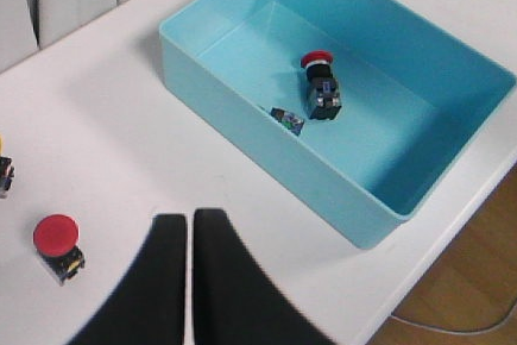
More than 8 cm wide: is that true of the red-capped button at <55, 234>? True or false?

False

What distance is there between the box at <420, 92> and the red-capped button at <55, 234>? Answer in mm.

The distance is about 469 mm.

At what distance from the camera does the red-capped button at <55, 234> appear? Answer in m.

That's 0.508 m.

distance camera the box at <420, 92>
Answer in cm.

Around 72.4 cm.

